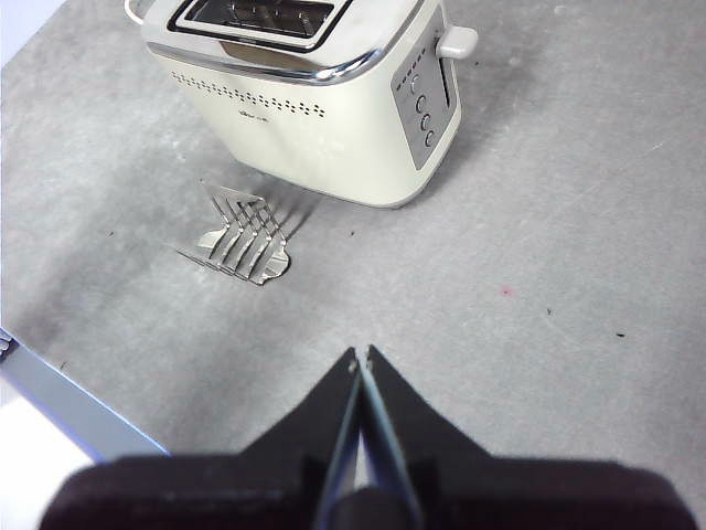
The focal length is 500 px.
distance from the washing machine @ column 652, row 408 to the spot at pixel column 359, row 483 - Not in frame.
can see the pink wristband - 0.
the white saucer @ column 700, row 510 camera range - No white saucer visible.
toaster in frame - 1.
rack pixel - column 244, row 235
